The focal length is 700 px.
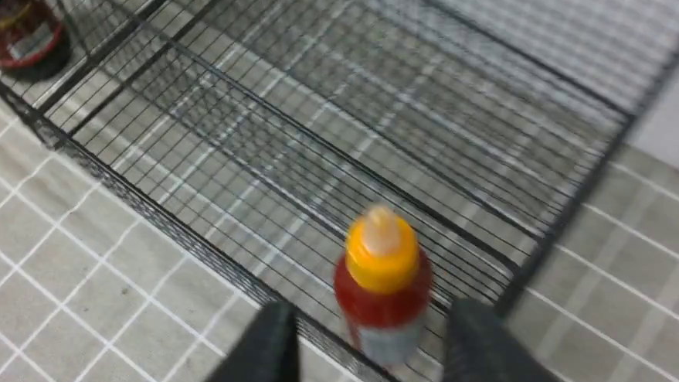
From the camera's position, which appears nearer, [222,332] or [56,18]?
[222,332]

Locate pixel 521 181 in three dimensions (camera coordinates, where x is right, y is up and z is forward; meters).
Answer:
(0.141, 0.008, 0.542)

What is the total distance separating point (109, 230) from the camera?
0.529 m

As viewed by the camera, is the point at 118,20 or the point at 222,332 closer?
the point at 222,332

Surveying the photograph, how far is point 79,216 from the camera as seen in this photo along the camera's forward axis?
534 mm

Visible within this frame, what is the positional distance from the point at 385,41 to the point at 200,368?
0.306m

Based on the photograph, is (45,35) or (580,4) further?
(45,35)

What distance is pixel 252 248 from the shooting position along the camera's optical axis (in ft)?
1.711

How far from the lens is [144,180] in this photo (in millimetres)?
549

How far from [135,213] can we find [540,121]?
1.069ft

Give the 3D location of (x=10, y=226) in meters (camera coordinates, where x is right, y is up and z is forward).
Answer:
(-0.249, -0.027, 0.531)

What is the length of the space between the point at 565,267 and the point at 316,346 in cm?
18.9

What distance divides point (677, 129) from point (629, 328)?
146mm

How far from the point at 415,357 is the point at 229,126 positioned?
0.232 metres

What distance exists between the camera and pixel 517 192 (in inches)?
21.19

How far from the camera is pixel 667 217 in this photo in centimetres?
52.8

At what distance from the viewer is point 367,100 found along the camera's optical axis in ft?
1.885

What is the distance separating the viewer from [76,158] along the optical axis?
555mm

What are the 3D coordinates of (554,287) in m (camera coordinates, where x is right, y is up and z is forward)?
(0.154, -0.069, 0.509)

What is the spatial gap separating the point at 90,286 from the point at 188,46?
0.222 meters

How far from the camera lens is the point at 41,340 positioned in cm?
49.4
